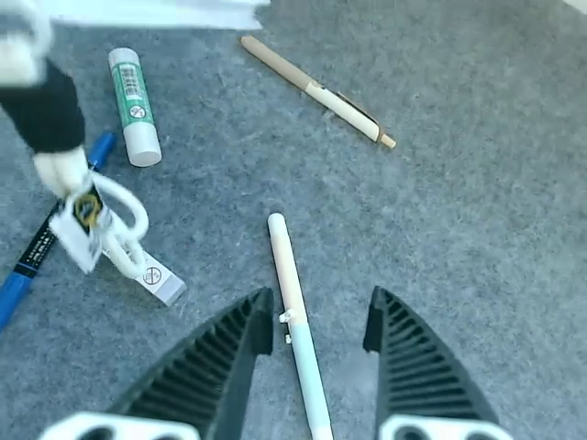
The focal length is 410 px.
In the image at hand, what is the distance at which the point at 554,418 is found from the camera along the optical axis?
10.02 inches

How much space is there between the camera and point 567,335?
0.27m

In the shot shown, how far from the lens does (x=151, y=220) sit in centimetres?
25.2

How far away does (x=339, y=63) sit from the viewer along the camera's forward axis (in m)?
0.32

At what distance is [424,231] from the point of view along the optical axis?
0.924 ft

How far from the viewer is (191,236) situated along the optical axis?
0.25 meters

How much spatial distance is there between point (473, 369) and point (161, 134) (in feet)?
0.81

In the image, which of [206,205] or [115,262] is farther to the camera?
[206,205]

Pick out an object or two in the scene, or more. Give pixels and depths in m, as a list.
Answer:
- pale pen [285, 266]: 0.251 m

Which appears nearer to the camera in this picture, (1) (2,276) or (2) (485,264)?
(1) (2,276)

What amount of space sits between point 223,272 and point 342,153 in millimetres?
117

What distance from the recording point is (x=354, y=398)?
23.9cm

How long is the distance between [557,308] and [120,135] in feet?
1.02

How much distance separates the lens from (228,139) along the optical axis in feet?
0.91

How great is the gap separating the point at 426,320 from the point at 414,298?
0.01 m

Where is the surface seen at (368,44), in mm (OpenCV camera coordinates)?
(50, -138, 326)

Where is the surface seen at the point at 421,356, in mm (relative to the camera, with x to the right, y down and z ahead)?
(27, 32, 97)

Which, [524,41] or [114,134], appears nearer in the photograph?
[114,134]
